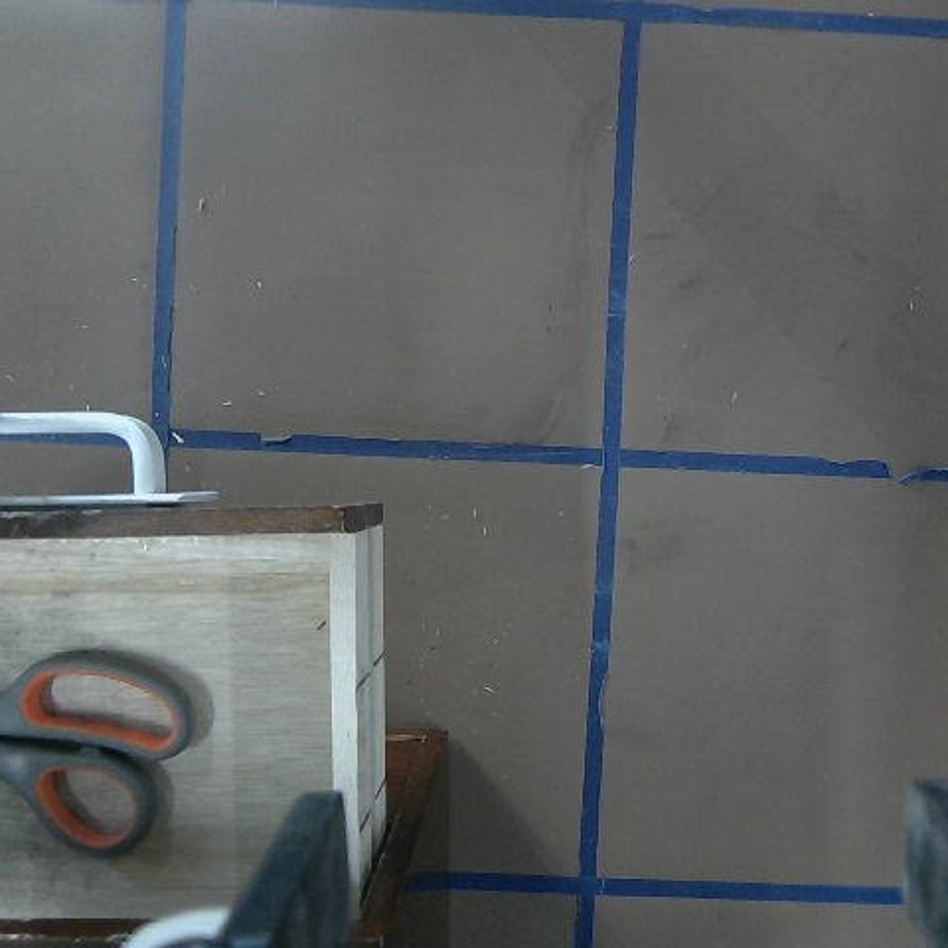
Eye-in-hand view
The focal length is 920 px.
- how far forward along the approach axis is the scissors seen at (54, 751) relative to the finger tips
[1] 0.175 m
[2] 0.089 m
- 1
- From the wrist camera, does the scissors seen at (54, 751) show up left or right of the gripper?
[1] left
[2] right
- 1
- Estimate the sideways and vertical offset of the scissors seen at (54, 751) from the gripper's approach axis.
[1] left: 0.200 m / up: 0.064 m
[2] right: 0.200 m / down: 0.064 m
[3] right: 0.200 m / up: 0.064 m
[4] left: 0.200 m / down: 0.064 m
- 4
